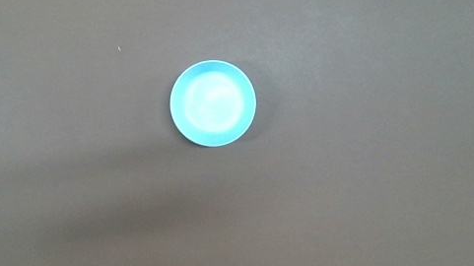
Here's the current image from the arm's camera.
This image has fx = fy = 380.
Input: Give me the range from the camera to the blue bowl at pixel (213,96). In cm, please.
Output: 57.2 cm
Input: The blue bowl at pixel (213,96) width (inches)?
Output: 4.8 in
